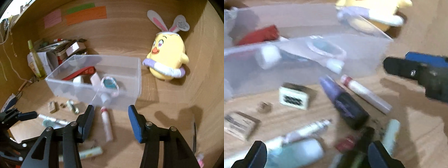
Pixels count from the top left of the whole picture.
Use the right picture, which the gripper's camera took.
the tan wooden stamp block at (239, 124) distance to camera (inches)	7
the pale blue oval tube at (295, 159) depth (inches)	6
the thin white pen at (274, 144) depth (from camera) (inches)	6
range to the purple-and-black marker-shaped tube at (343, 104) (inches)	8
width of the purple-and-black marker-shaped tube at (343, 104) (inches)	1
